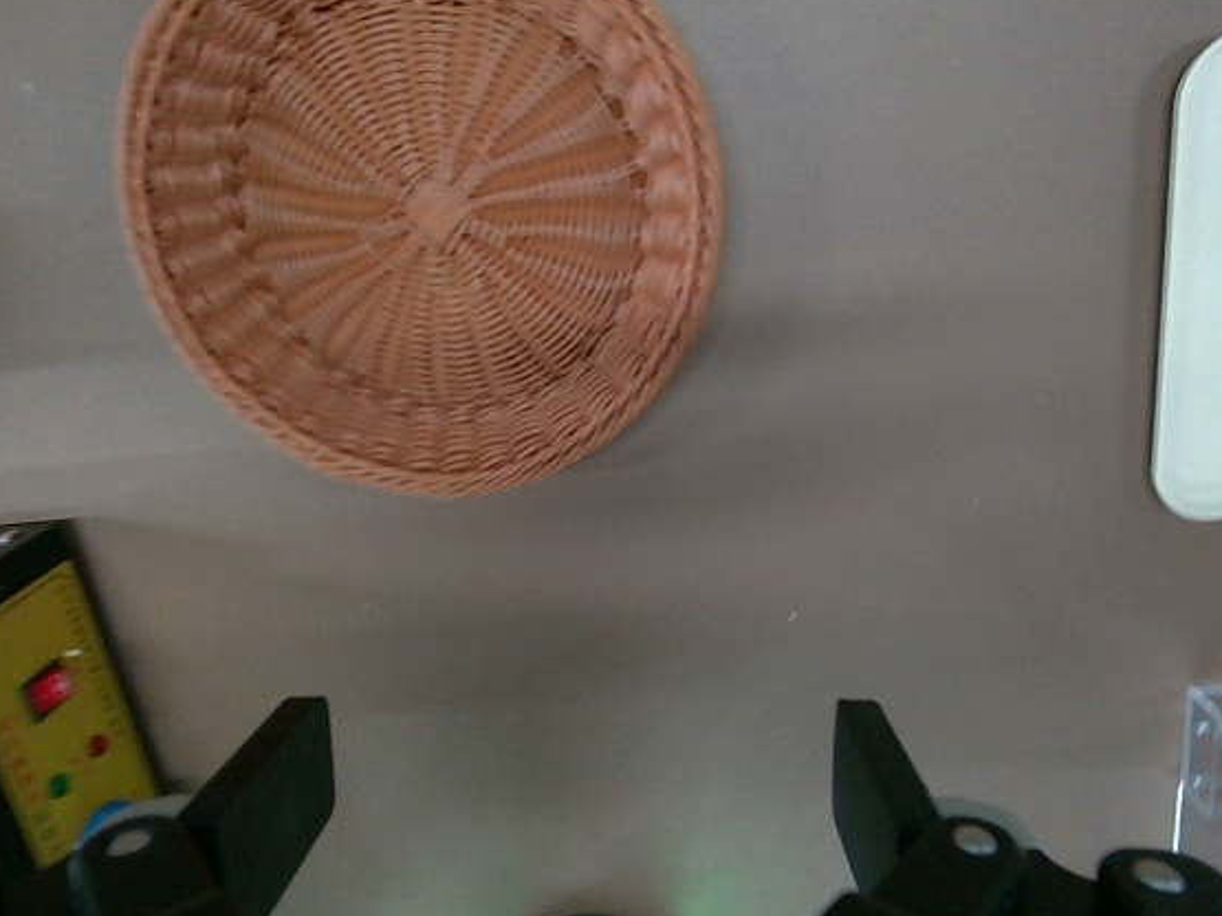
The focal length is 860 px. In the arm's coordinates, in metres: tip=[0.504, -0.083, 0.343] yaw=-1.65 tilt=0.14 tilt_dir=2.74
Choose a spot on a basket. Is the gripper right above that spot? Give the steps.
Basket: pixel (419, 157)
Where the gripper would land: (651, 374)
Offset right in the picture ≈ -0.121 m
Offset up in the picture ≈ 0.107 m
Picture right, in the arm's axes = (cos(yaw), sin(yaw)) = (cos(-1.65), sin(-1.65)) = (-0.079, -0.997)
Picture up, in the arm's axes = (-sin(yaw), cos(yaw)) = (0.997, -0.079)
Move = offset right * picture right + offset up * picture up = -0.121 * (-0.079, -0.997) + 0.107 * (0.997, -0.079) = (0.116, 0.112) m
Target = tip + move = (0.504, -0.083) + (0.116, 0.112) = (0.620, 0.029) m
Distance to move = sqrt(0.116^2 + 0.112^2) = 0.161 m
Lined up (within 0.02 m)? 0.161 >= 0.02, so no
